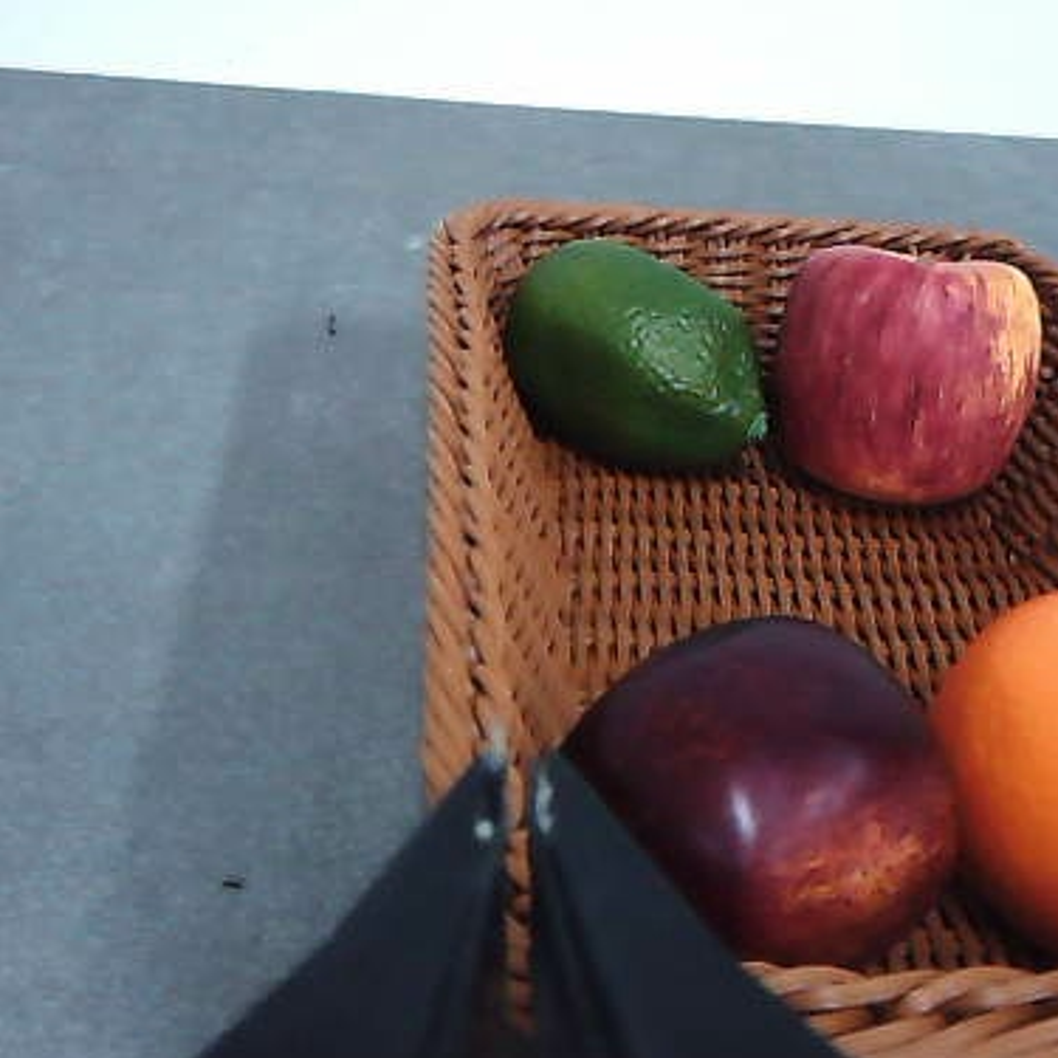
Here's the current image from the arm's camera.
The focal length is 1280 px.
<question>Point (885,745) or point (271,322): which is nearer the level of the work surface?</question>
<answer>The one that's lower is point (271,322).</answer>
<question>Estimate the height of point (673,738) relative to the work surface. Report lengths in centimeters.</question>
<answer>Relative to the work surface, the height of point (673,738) is 6.6cm.</answer>
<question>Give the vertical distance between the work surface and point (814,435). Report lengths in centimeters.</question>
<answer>Measured up from the work surface, point (814,435) is at 3.7cm.</answer>
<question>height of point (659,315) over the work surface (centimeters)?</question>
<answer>Relative to the work surface, the height of point (659,315) is 6.1cm.</answer>
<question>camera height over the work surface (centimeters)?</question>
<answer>The camera is 21.0cm above the work surface.</answer>
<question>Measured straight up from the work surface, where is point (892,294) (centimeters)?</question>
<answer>Point (892,294) is 7.8cm above the work surface.</answer>
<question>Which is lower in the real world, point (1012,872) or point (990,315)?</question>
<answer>Of point (1012,872) and point (990,315), point (1012,872) is lower.</answer>
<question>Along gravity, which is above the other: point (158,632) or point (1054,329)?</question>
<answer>Of point (158,632) and point (1054,329), point (1054,329) is higher.</answer>
